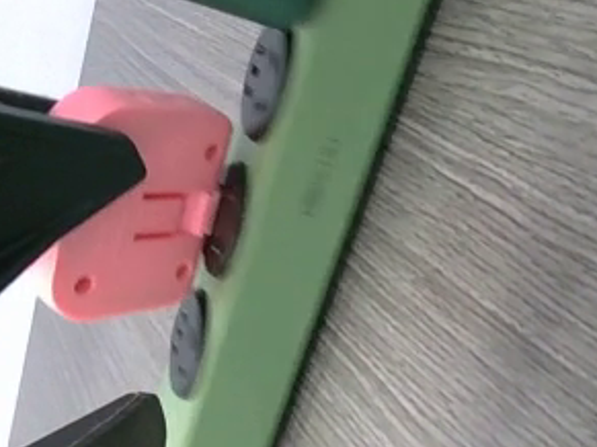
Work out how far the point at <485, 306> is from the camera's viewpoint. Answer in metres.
That's 0.194 metres.
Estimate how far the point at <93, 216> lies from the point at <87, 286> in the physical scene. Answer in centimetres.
Looks like 2.7 centimetres.
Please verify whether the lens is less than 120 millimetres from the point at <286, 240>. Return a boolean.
false
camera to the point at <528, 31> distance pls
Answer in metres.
Roughly 0.194 metres from the viewpoint.
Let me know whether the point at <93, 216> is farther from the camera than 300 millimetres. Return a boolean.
false
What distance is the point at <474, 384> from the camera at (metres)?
Estimated at 0.194 metres.
